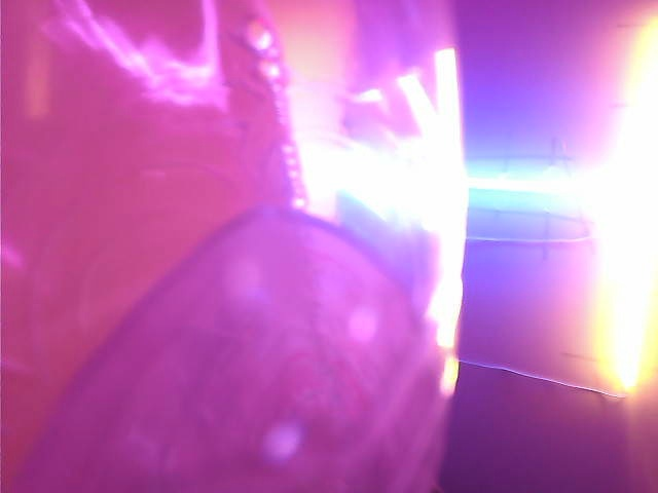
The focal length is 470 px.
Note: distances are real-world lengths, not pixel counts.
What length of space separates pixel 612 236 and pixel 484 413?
71.3 cm

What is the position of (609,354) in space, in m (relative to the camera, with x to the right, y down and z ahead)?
(0.875, 0.351, 1.500)

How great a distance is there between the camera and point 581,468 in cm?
149.9

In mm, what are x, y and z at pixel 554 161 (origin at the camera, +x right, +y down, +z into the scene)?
(731, -278, 1564)

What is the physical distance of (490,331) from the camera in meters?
1.600

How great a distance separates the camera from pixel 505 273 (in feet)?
5.244

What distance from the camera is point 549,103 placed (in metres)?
1.572

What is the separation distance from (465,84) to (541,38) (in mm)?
282

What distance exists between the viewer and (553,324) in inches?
61.13

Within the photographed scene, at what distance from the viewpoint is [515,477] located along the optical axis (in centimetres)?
154.9

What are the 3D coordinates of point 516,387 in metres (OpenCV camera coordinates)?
(0.607, 0.477, 1.570)

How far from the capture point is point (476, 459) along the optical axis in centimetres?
158.2

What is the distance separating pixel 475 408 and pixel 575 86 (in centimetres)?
112.6

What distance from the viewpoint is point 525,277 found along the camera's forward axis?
5.189 ft

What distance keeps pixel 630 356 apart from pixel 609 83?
0.881 meters

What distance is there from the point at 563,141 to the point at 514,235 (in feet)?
1.141

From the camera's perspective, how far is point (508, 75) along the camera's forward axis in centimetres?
160.7

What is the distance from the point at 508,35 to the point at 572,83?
27.1cm
